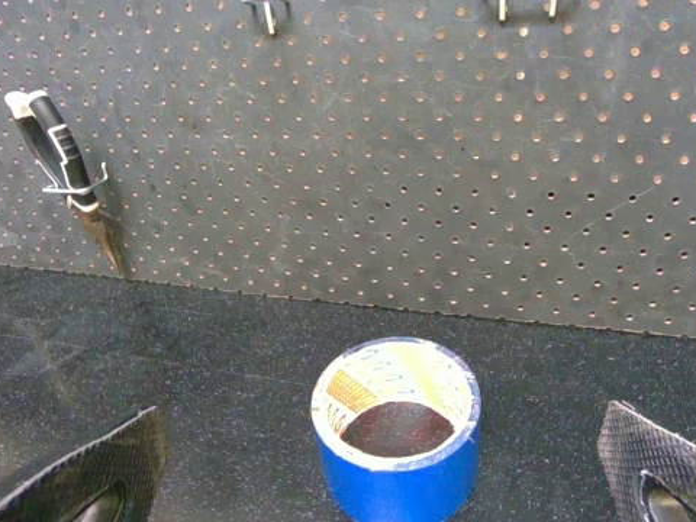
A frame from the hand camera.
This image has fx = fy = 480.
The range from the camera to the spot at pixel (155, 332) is 40.5 cm.
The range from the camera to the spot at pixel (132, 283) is 48.2 cm.
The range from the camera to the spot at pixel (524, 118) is 30.5 cm.
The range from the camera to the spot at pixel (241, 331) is 39.5 cm.
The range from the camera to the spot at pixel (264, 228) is 40.8 cm.
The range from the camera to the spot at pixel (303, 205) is 38.6 cm.
